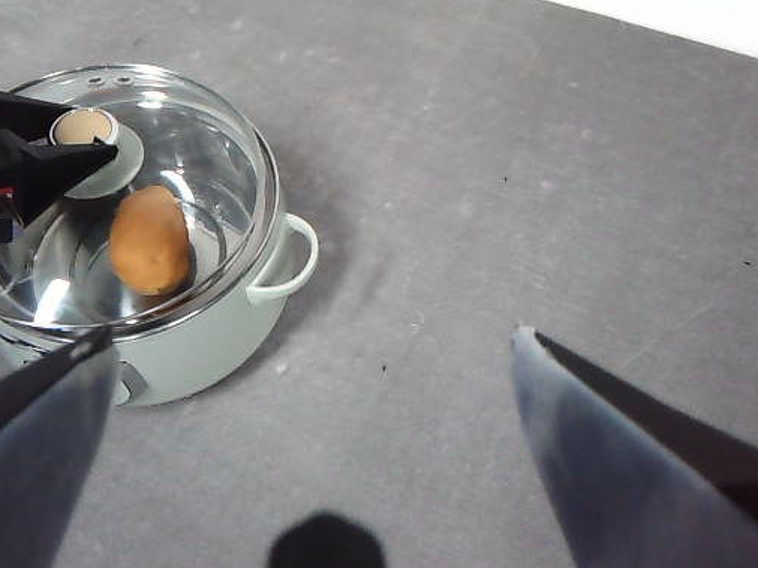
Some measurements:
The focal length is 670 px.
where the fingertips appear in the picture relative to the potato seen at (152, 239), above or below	below
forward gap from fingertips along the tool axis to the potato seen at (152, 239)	36.1 cm
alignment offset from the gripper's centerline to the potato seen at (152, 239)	12.5 cm to the left, 13.6 cm down
